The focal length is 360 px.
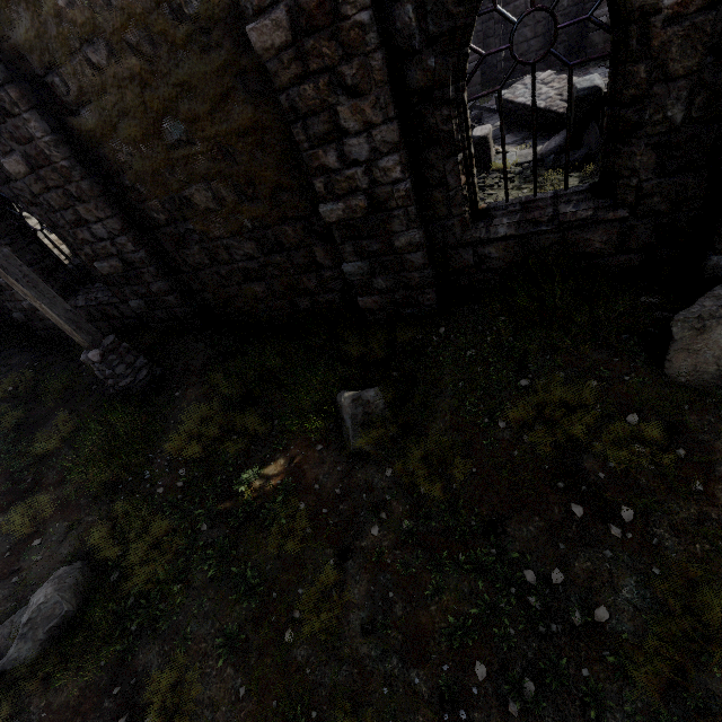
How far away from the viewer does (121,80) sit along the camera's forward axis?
195 inches

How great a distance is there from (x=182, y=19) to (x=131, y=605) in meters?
7.22

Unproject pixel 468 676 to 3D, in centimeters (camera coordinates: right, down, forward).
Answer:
(97, 285, 326)

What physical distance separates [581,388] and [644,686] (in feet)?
8.31

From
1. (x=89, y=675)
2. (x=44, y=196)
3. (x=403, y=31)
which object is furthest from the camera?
(x=44, y=196)

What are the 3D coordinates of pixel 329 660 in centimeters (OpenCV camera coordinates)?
(-32, 305, 368)

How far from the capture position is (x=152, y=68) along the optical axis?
4.76 m

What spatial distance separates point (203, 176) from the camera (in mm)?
5684

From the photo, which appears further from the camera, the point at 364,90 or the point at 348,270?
the point at 348,270

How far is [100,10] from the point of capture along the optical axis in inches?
175

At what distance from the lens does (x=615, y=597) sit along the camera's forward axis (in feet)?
10.0

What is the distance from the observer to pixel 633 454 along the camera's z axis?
3.55 m

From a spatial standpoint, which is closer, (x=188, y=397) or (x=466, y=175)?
(x=466, y=175)

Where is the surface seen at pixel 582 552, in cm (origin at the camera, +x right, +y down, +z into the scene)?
(205, 177, 334)

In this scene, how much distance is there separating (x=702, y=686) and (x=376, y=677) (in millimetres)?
2564

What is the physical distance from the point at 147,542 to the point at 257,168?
5.54 meters

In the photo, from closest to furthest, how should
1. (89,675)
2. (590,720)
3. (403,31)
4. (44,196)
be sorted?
(590,720) → (403,31) → (89,675) → (44,196)

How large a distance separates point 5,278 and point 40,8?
12.1 ft

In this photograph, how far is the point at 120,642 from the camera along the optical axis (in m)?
4.17

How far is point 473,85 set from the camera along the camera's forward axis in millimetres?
14602

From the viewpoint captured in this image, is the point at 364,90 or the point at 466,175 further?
the point at 466,175

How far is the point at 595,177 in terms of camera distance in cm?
723

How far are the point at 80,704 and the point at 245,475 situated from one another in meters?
2.84
